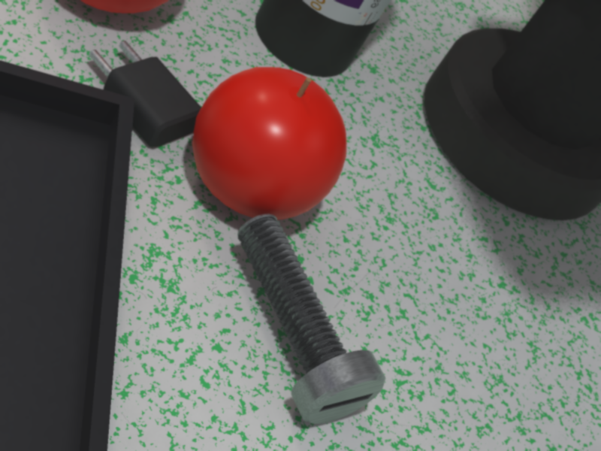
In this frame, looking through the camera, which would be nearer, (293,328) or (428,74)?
(293,328)

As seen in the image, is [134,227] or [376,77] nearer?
[134,227]

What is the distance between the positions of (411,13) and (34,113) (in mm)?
278

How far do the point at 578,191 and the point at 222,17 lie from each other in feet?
0.704

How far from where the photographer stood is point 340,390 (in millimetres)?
440

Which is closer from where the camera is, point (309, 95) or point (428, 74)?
point (309, 95)

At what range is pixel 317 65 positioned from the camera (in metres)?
0.603

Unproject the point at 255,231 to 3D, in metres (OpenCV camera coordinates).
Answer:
(-0.020, 0.003, 0.485)

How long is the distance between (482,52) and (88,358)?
1.014 feet

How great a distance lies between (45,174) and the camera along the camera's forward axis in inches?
19.02

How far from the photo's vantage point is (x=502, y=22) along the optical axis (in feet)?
2.393

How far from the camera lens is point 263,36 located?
1.992 ft

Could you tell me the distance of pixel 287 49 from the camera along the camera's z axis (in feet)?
1.966

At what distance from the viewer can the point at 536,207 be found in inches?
23.80

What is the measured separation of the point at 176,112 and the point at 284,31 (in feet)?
0.337

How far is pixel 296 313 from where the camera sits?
46.6cm

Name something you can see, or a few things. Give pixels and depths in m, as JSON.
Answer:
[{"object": "bolt", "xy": [309, 329], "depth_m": 0.461}]

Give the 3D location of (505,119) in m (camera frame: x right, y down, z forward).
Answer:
(0.110, -0.057, 0.599)
